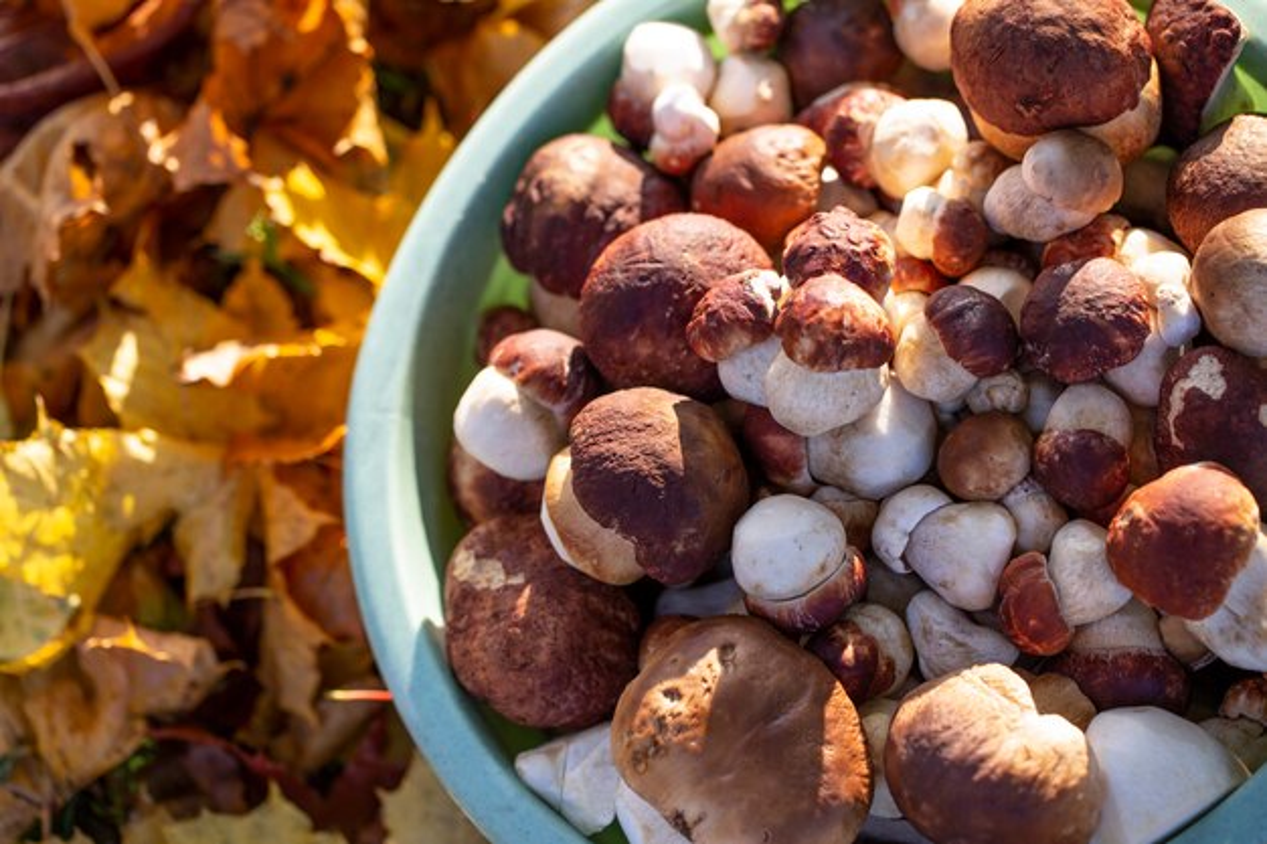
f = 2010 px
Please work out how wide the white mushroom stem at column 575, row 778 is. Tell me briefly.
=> Roughly 1.5 in.
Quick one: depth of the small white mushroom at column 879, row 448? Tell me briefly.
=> About 28.0 in.
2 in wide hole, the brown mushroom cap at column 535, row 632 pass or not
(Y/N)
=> N.
